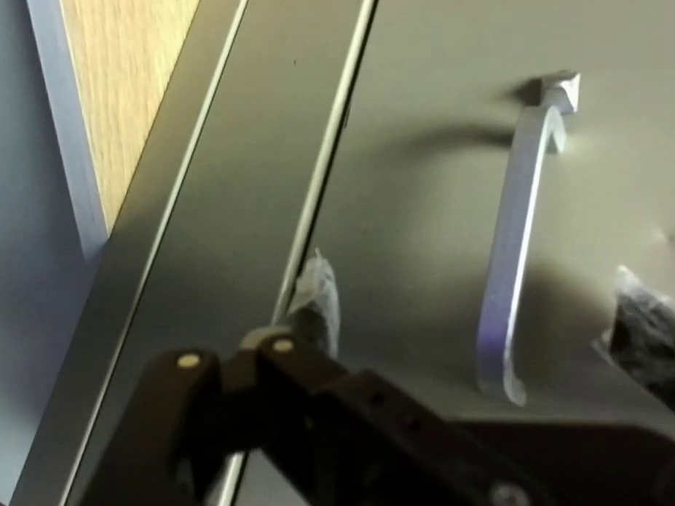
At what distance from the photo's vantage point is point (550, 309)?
0.17 metres

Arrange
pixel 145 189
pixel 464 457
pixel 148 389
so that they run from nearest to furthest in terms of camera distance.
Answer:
1. pixel 464 457
2. pixel 148 389
3. pixel 145 189

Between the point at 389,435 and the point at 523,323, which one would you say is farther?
the point at 523,323

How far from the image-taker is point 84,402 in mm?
257

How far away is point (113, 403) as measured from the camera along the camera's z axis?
0.25 m

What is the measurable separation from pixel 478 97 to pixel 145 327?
0.599ft

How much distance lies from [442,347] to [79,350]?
0.19m

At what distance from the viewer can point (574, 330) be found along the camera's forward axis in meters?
0.17

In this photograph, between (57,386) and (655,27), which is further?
(57,386)

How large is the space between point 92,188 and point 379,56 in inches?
6.58

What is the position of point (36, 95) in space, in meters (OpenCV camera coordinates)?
(-0.167, -0.088, 0.306)

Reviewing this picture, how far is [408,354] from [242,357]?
84mm

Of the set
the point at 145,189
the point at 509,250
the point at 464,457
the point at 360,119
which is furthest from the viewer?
the point at 145,189

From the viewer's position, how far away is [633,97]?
185 millimetres

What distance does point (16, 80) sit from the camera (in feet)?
1.00

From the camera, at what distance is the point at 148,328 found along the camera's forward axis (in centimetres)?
25.6

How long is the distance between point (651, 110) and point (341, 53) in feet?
0.46

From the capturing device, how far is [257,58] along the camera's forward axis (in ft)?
0.94

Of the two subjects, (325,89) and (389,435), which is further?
(325,89)

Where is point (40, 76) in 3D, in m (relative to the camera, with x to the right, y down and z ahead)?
(-0.161, -0.096, 0.298)

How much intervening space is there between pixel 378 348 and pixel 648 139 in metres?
0.12

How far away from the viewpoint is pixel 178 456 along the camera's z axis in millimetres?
86

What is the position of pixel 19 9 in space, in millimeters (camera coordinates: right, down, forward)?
(-165, -127, 287)
